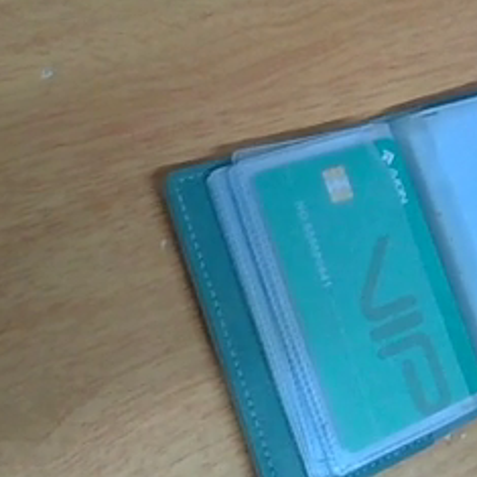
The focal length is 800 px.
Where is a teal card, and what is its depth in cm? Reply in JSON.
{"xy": [388, 344], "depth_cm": 23.9}
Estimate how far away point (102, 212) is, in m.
0.229
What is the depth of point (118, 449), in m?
0.214
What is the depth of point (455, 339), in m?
0.248
